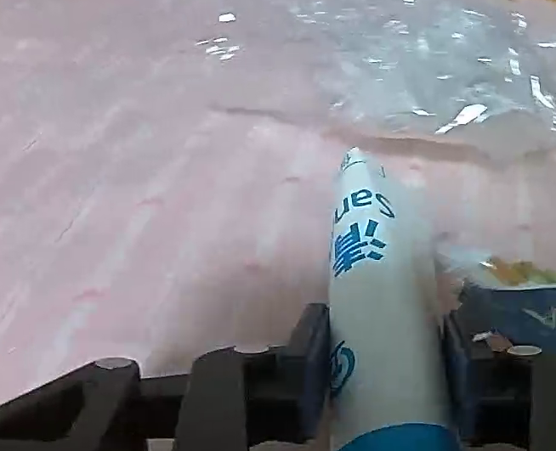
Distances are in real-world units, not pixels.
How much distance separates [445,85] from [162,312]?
0.13m

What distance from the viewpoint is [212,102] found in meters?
0.28

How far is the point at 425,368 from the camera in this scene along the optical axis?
11.6 cm

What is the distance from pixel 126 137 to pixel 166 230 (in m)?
0.07

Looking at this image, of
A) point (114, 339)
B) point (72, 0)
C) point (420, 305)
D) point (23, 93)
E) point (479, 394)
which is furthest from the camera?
point (72, 0)

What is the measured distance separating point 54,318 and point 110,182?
69 mm

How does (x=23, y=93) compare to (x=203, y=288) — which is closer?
(x=203, y=288)

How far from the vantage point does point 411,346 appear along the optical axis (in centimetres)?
12.1

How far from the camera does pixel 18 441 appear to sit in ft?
0.25

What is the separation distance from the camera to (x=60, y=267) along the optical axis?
0.19 metres

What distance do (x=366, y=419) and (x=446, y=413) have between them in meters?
0.01

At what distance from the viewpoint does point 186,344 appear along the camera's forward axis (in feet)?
0.57

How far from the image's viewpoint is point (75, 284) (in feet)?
0.62

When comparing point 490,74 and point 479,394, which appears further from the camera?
point 490,74

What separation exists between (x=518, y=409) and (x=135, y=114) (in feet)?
0.72

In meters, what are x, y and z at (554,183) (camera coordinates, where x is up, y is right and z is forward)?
(0.017, 0.114, 0.246)

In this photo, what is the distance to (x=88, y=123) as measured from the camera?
10.33 inches

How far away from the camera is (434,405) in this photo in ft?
0.35

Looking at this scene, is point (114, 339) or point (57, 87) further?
point (57, 87)

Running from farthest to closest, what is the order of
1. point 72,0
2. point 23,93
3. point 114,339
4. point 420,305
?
point 72,0
point 23,93
point 114,339
point 420,305

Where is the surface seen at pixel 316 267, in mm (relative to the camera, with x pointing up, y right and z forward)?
(-13, 12, 200)

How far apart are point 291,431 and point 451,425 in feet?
0.09

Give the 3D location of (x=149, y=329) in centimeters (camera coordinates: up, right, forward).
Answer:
(-2.9, -3.7, 17.6)
